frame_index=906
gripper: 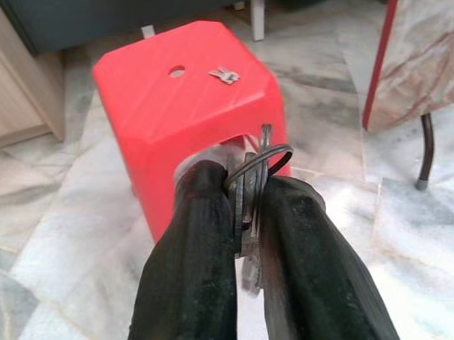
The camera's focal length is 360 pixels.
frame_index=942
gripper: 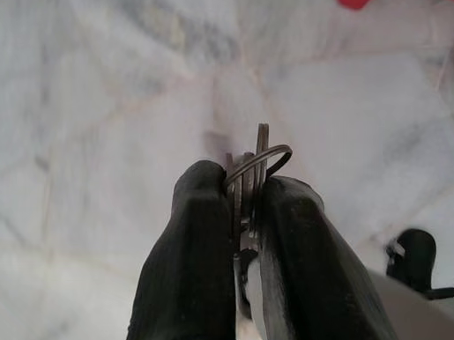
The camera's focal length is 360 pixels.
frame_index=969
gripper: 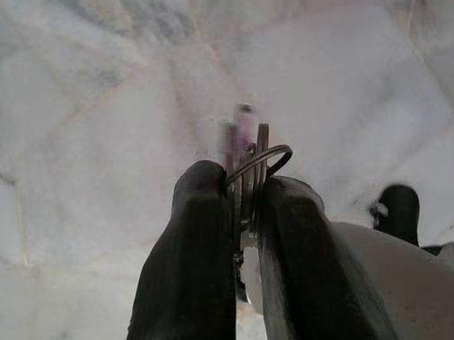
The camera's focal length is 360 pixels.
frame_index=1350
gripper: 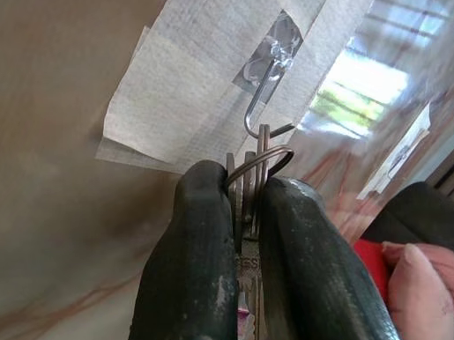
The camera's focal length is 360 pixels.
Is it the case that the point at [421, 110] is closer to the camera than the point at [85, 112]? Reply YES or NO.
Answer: NO.
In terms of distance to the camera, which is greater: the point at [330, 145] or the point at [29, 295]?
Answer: point at [330, 145]
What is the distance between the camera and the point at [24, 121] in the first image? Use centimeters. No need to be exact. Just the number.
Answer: 105
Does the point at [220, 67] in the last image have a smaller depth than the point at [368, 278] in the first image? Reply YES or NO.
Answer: NO.
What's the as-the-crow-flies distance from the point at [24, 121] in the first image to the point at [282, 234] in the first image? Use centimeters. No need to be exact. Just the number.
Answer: 117
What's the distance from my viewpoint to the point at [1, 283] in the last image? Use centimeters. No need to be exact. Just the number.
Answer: 9
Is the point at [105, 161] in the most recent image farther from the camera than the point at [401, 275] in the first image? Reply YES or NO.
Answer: NO.
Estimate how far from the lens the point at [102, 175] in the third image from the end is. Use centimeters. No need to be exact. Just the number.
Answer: 67
